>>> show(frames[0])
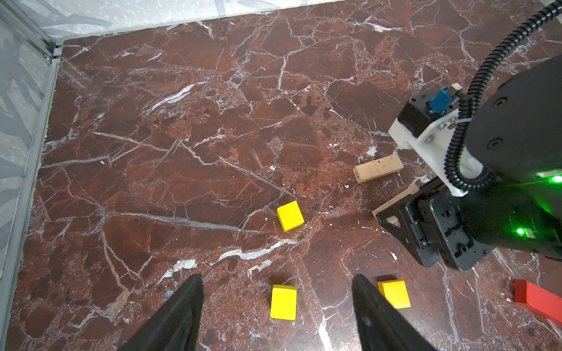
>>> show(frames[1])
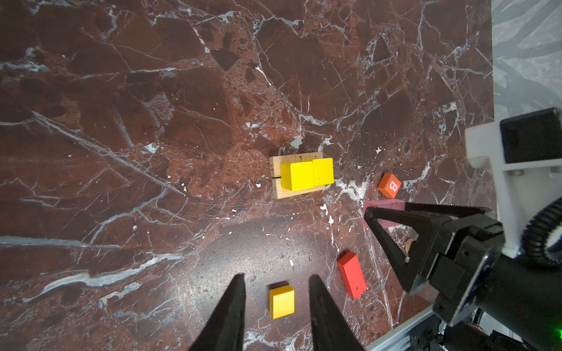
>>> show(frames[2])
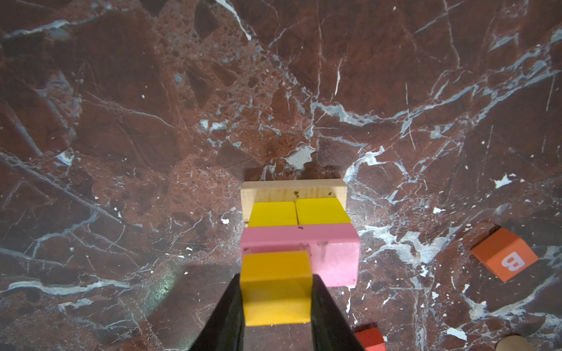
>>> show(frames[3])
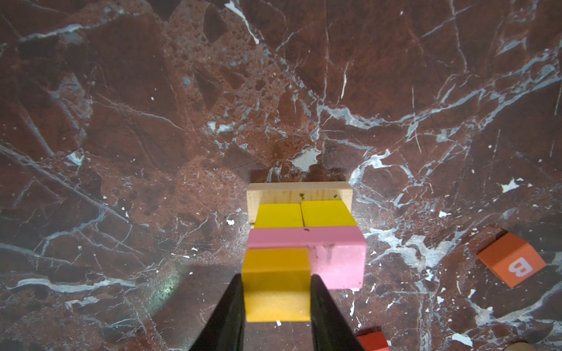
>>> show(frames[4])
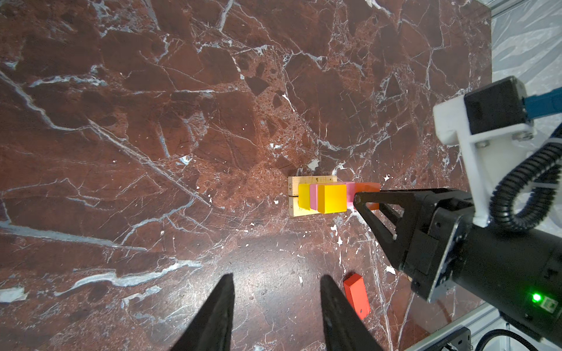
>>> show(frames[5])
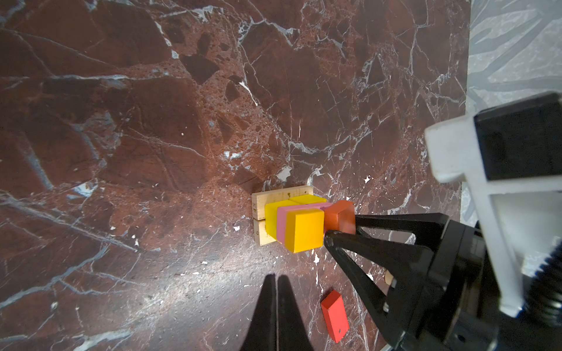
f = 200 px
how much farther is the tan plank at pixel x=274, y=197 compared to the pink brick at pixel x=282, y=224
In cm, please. 4.1cm
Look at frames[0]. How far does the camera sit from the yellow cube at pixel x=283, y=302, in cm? 23.9cm
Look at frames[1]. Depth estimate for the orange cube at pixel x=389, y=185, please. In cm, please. 33.0cm
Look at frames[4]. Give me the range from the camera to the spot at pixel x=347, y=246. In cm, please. 32.2cm
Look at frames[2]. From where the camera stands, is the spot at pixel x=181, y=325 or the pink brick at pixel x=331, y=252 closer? the pink brick at pixel x=331, y=252
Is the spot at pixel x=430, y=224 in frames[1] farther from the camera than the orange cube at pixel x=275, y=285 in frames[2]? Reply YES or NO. YES
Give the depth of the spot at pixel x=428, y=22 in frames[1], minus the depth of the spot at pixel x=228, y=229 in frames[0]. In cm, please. 8.6cm
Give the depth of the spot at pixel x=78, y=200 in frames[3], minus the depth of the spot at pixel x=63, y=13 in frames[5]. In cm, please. 2.6cm
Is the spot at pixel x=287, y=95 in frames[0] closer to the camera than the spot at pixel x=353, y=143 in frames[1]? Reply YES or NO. NO
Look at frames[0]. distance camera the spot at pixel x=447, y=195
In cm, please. 17.6cm
